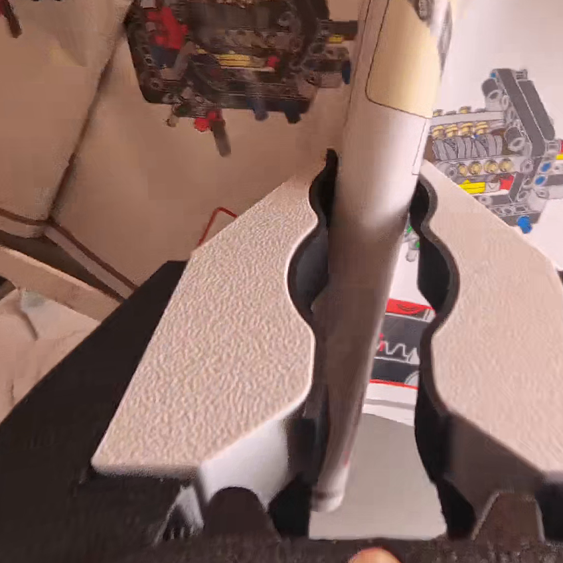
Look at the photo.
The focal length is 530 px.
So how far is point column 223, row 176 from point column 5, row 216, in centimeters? 7.7cm
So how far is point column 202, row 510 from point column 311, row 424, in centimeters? 1.6cm
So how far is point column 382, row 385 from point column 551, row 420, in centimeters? 11.6cm
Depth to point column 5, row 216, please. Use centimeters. 19.4cm
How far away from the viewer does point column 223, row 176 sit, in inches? 6.6in
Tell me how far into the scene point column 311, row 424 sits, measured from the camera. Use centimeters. 7.6cm
